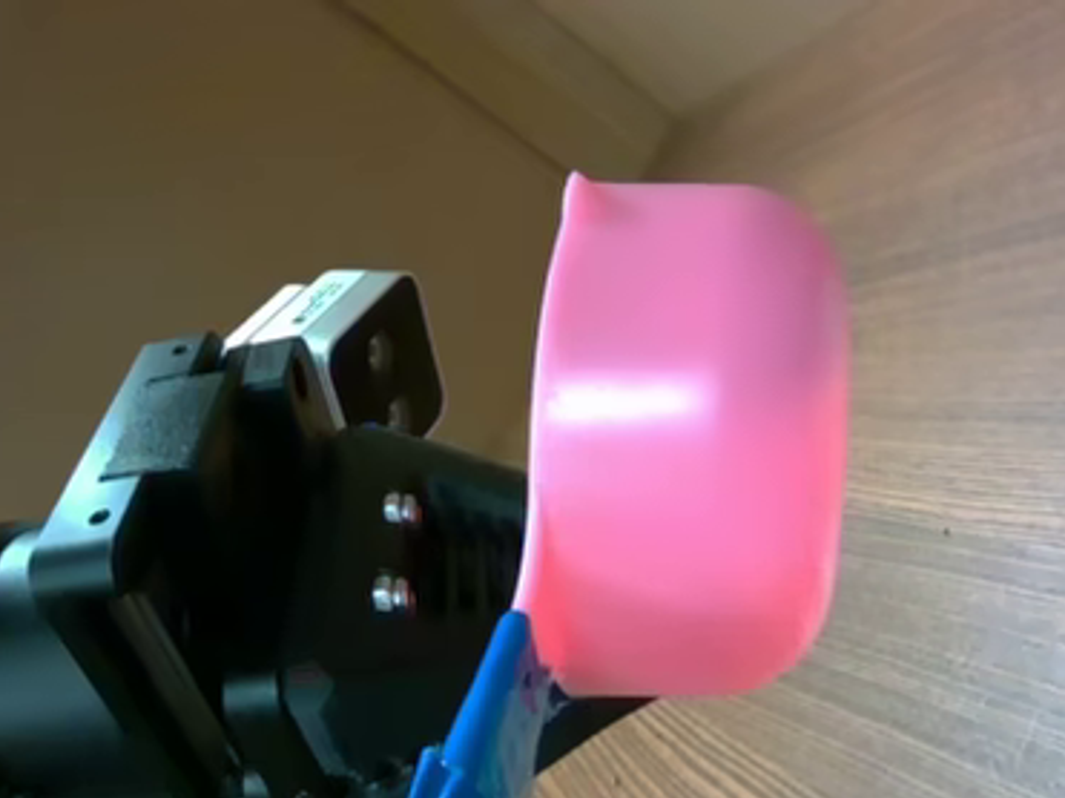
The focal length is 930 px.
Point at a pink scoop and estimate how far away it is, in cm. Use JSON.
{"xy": [693, 343], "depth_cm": 10.7}
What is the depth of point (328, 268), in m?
0.867
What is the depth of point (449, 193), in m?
0.884
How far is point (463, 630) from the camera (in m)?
0.144
